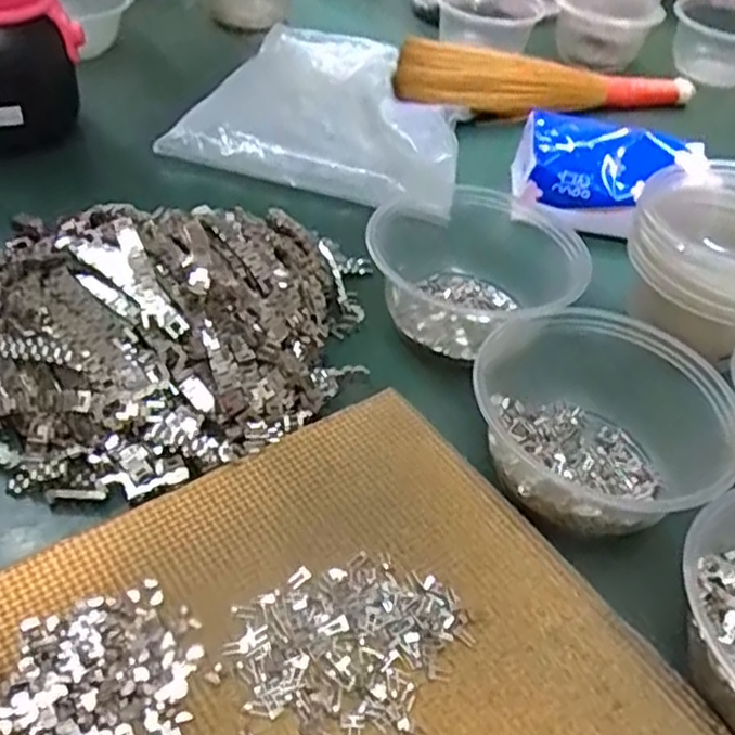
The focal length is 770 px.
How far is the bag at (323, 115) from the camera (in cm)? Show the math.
Endpoints: (164, 133), (451, 204)
Real size ≈ 25.9 cm
Size in the image = √((451 - 164)² + (204 - 133)²) = 296 px
Depth = focal length · real size / size in the image = 770 · 25.9 / 296 = 67.4 cm
